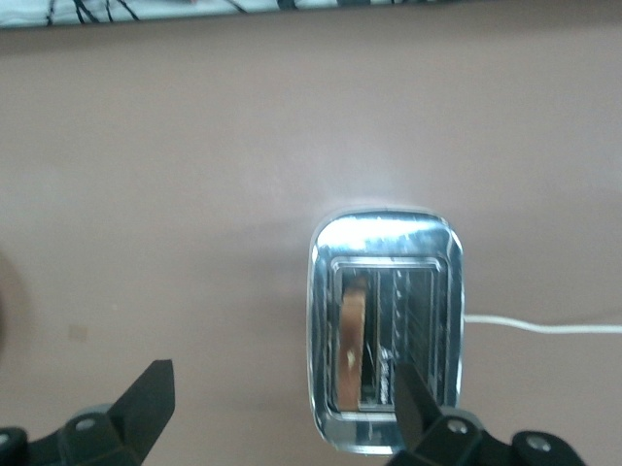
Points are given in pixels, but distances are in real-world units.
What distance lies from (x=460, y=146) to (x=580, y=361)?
36.4 centimetres

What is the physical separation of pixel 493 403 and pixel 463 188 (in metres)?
0.324

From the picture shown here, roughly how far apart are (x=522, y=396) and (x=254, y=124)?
0.565m

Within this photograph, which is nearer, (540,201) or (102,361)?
(540,201)

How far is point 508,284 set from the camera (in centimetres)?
54.5

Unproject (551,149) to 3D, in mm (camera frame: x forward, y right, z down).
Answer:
(530, 339, -122)

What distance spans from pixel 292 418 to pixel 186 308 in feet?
0.768

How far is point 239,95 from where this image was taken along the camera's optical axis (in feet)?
1.782

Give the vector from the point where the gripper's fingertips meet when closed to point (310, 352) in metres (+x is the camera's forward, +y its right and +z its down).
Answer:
(0.220, 0.008, 0.061)

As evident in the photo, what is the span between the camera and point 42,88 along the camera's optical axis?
1.819 ft

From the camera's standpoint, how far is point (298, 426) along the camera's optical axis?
1.881 feet

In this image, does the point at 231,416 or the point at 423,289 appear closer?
the point at 423,289

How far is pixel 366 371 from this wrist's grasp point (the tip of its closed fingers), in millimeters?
244

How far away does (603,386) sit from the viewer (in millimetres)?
549

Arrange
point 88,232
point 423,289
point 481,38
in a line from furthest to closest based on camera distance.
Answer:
point 88,232 → point 481,38 → point 423,289

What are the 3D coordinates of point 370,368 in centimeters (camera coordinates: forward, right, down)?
(38.3, 5.8, 13.7)

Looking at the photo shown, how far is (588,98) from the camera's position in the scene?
20.61 inches

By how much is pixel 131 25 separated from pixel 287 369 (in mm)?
557

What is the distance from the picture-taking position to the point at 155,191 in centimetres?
55.7

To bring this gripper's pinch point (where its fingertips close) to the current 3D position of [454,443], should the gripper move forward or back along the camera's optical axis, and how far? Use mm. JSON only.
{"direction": "back", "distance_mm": 66}

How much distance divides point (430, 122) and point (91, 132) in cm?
49.7

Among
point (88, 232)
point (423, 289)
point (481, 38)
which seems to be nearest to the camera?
point (423, 289)

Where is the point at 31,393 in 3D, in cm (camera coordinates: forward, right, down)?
(58.6, -44.4, 25.1)

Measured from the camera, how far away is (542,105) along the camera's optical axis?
527 mm

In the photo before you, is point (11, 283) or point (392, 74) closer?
point (392, 74)

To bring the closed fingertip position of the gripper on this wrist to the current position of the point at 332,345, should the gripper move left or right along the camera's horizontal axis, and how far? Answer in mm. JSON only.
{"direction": "right", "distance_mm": 30}

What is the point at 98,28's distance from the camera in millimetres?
545
